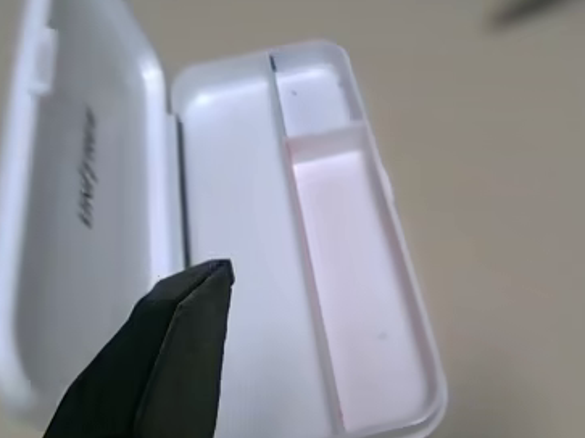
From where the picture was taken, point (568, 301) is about 225 mm away.
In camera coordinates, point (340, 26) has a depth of 342 mm.
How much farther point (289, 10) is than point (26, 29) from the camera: 148 mm.
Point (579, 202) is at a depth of 250 mm.
